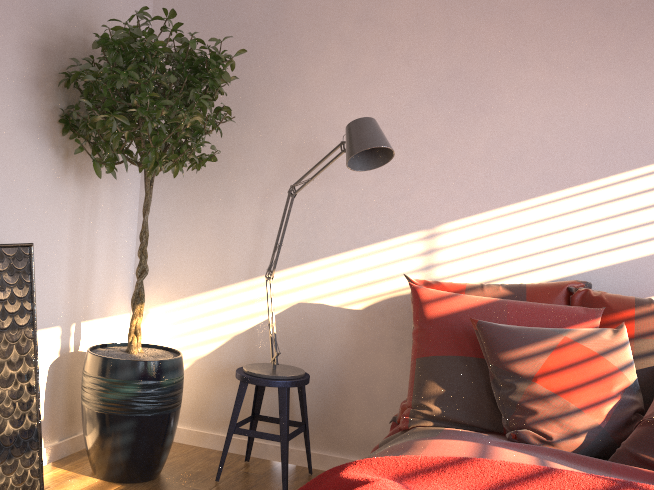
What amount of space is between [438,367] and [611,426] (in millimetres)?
636

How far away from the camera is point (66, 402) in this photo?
402 cm

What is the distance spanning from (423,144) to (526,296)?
85cm

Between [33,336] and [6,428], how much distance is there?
367 mm

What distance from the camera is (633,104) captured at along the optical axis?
3725mm

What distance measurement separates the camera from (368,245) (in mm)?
4094

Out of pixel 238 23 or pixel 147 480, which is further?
pixel 238 23

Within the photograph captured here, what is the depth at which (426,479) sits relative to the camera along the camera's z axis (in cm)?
231

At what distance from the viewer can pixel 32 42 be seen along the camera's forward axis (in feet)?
11.6

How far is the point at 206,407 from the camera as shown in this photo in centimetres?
437

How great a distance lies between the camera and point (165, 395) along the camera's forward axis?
373 centimetres

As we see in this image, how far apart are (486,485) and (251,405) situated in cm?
219

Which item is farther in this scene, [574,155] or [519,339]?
[574,155]

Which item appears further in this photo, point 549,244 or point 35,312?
point 549,244

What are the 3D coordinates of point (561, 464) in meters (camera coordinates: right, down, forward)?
(0.71, 0.66, 2.70)

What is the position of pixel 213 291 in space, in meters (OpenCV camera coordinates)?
(-0.56, 0.23, 4.35)

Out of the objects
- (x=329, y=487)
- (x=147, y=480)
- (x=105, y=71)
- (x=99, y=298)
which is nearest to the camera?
(x=329, y=487)

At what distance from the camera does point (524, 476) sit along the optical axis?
89.6 inches

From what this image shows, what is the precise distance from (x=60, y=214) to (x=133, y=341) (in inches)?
25.2

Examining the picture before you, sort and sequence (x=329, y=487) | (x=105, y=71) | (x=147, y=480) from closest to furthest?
(x=329, y=487)
(x=105, y=71)
(x=147, y=480)

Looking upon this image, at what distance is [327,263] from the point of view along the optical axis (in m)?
4.16

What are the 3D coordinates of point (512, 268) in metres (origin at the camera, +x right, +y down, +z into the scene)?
(0.81, 0.10, 3.89)

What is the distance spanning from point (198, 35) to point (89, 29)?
60 cm
